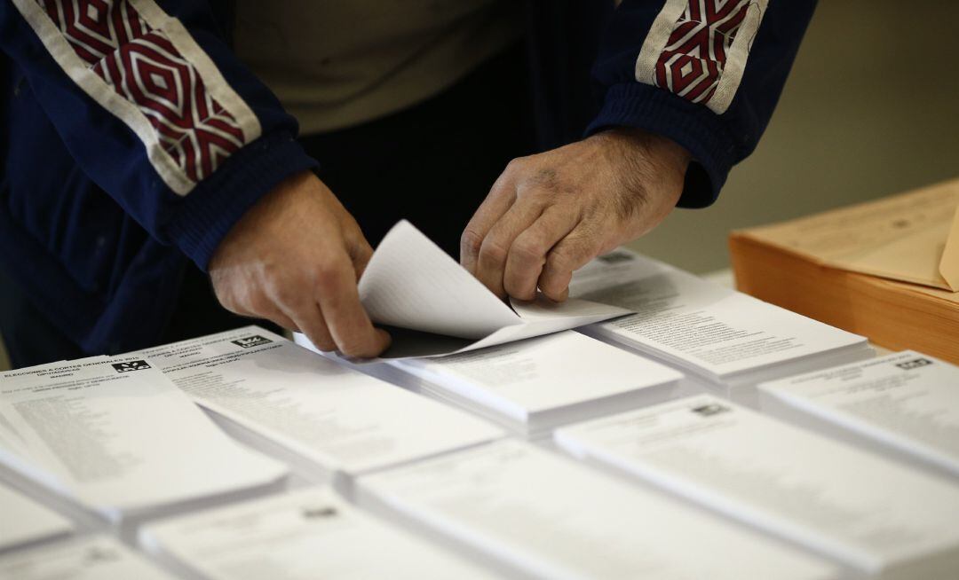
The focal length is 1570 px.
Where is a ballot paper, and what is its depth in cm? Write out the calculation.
Position in the image: (313, 403)
Endpoints: (143, 352), (500, 435)
Size in the image = √((500 - 143)² + (435 - 352)²) = 367 px
Actual size ≈ 18.5 cm
Distance from the camera = focal length × actual size / size in the image = 1570 × 18.5 / 367 = 79.1 cm
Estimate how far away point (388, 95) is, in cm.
111.3
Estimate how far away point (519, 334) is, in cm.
85.9
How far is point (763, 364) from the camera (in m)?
0.814
